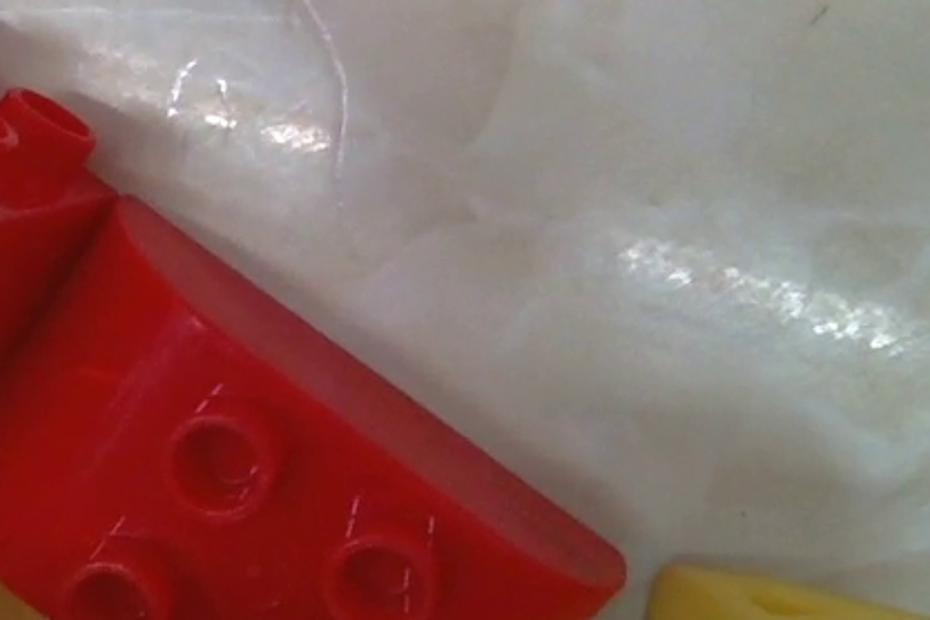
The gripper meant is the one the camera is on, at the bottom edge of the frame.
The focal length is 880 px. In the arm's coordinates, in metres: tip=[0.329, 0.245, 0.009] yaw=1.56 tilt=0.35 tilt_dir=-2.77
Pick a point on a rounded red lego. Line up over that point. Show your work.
Rounded red lego: pixel (279, 549)
Spot straight below the gripper: (351, 599)
Offset right in the picture ≈ -0.003 m
Offset up in the picture ≈ 0.014 m
Picture right, in the arm's axes = (cos(yaw), sin(yaw)) = (cos(1.56), sin(1.56)) = (0.011, 1.000)
Picture up, in the arm's axes = (-sin(yaw), cos(yaw)) = (-1.000, 0.011)
Move = offset right × picture right + offset up × picture up = -0.003 × (0.011, 1.000) + 0.014 × (-1.000, 0.011) = (-0.014, -0.003) m
Target = tip + move = (0.329, 0.245) + (-0.014, -0.003) = (0.315, 0.242) m
Distance to move = √((-0.014)² + (-0.003)²) = 0.014 m
Lined up already (within 0.02 m)? 0.014 < 0.02, so yes
